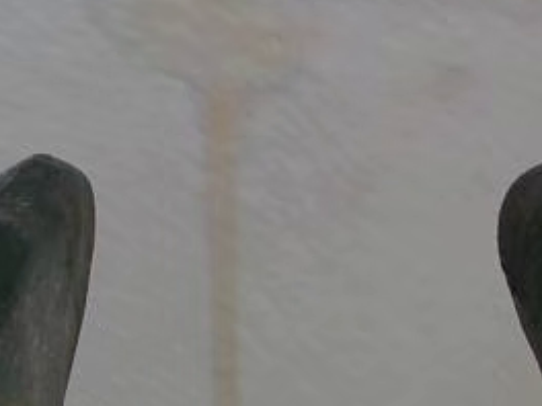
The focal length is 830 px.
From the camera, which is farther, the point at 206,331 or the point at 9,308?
the point at 206,331

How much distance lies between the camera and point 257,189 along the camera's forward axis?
0.828 ft

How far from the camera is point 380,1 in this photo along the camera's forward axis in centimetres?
22.1

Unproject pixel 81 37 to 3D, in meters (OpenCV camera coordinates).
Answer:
(-0.054, -0.047, 0.230)

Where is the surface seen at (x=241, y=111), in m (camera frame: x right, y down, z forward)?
(-0.009, -0.026, 0.240)

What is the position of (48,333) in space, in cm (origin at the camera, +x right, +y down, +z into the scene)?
(-2.1, 1.2, 7.8)

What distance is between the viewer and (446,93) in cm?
23.3

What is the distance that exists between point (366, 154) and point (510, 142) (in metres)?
0.041

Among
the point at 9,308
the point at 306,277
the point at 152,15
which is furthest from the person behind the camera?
the point at 306,277

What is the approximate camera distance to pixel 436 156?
0.800 feet

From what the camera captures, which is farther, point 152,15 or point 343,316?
point 343,316

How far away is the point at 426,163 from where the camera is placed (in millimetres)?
245

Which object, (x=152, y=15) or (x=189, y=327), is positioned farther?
(x=189, y=327)

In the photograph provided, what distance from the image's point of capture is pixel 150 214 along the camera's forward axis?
259 mm

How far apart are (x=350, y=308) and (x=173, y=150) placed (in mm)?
78

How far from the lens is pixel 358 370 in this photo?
28.6 centimetres

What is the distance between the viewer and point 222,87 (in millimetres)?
236

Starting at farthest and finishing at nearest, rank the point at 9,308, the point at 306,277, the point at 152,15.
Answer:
1. the point at 306,277
2. the point at 152,15
3. the point at 9,308

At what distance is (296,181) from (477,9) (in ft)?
0.235

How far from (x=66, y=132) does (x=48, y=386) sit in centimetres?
17.6

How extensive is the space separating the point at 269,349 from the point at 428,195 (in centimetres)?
7.7

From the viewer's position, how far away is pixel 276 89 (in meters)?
0.236

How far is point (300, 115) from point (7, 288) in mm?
176
